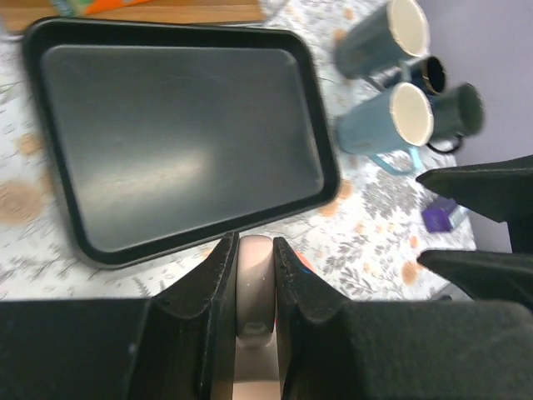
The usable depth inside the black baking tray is 21 millimeters.
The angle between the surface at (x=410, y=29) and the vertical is 87 deg.
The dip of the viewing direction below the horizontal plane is 57 deg.
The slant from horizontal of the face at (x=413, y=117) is 2 deg.
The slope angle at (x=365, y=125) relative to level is 84 deg.
